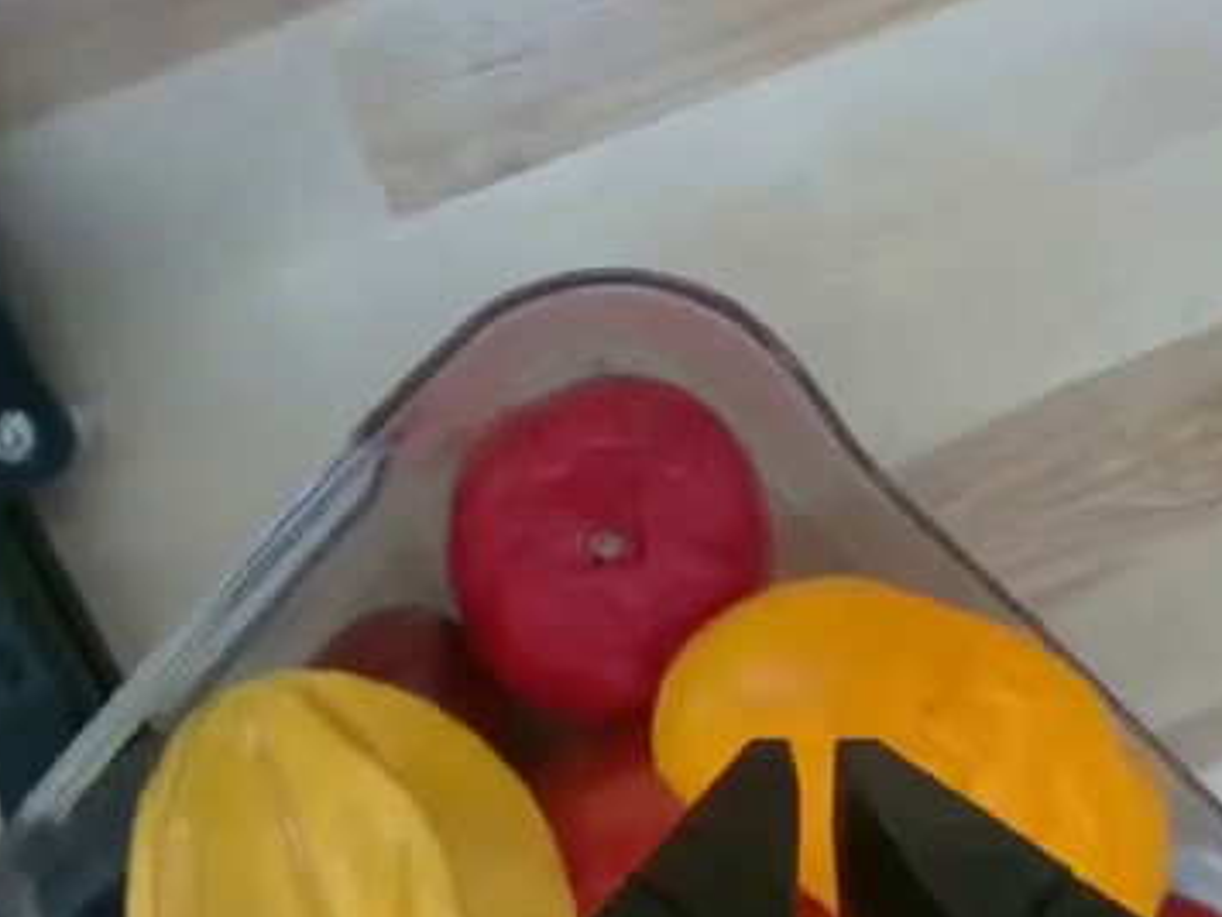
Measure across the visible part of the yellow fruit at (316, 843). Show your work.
Actual span ≈ 6.8 cm
Edges: (132, 843), (557, 843)
Apparent span = 557 − 132 = 425 px
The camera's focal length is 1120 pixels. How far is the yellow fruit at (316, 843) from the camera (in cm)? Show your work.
Depth = focal length × actual span / apparent span = 1120 × 6.8 / 425 = 17.9 cm
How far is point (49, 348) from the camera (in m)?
0.235
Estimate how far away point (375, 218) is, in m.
0.236
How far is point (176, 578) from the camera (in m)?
0.248
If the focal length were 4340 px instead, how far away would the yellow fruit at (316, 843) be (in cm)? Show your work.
Depth = focal length × actual span / apparent span = 4340 × 6.8 / 425 = 69.4 cm
